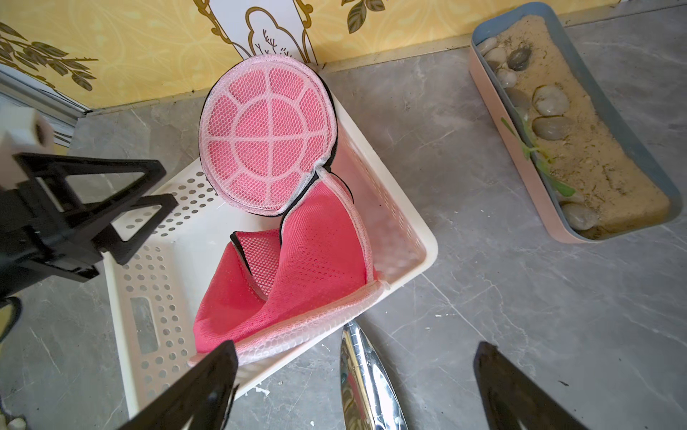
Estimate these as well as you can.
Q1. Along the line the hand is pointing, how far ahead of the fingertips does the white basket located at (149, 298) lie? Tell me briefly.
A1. 174 mm forward.

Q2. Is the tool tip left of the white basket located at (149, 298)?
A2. No.

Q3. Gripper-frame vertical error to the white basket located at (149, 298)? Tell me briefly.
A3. Move the gripper 144 mm down.

